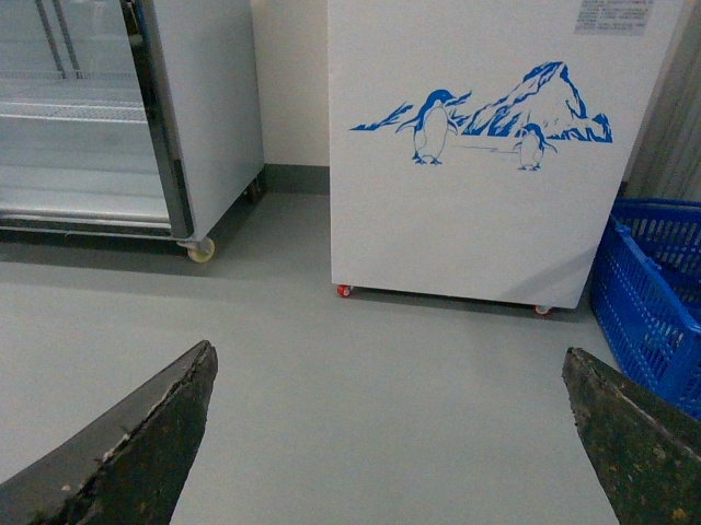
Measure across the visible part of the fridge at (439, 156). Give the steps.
True span ~ 49.5 cm
Endpoints: (331, 156), (630, 156)
Apparent span = 630 - 331 = 299 px
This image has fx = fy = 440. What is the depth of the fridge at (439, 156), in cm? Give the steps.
Distance = focal length * true span / apparent span = 440 * 49.5 / 299 = 72.8 cm
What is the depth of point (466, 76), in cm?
68.1
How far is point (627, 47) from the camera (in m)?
0.63
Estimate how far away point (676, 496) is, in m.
0.07
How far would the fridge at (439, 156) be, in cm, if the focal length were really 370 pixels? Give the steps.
Distance = focal length * true span / apparent span = 370 * 49.5 / 299 = 61.3 cm
